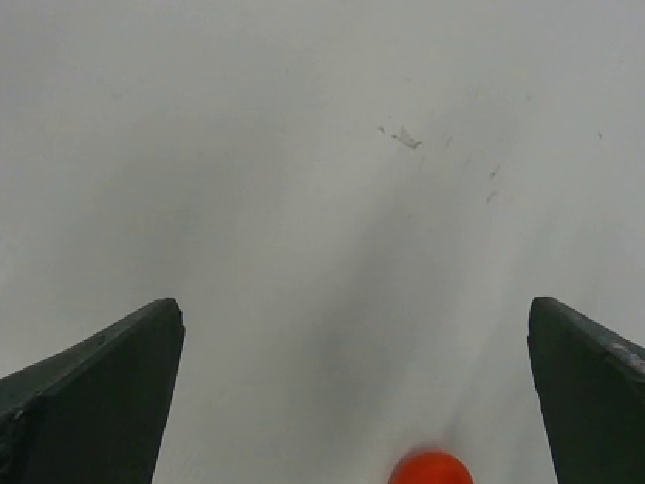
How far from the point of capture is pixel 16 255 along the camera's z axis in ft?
0.808

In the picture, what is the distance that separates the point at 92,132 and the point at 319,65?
4.78 inches

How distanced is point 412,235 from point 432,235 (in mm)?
14

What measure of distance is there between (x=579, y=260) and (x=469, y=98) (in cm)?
13.3

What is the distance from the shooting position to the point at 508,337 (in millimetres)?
358

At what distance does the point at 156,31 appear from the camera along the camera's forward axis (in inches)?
11.12

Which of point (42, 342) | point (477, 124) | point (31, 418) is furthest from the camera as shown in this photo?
point (477, 124)

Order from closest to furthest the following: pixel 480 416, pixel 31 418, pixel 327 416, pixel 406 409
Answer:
pixel 31 418
pixel 327 416
pixel 406 409
pixel 480 416

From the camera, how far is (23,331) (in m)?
0.244

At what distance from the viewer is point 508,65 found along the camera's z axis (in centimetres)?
38.5

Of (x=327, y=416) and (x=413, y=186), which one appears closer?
(x=327, y=416)

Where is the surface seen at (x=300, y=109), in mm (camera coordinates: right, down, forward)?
(-11, -69, 312)

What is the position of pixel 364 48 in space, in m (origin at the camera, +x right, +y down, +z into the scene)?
(0.024, -0.108, 0.335)

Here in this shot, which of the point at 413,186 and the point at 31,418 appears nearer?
the point at 31,418

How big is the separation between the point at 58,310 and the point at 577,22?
0.387m

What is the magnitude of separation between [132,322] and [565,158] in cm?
34.6

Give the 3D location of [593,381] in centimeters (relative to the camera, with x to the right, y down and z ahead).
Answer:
(4.9, 2.5, 10.6)

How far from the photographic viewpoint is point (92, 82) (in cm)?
26.7

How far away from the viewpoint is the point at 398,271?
32.7cm

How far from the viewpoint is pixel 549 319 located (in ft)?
0.425

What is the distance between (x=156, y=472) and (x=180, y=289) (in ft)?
0.255

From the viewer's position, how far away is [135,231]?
268 millimetres

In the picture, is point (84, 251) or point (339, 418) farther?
point (339, 418)
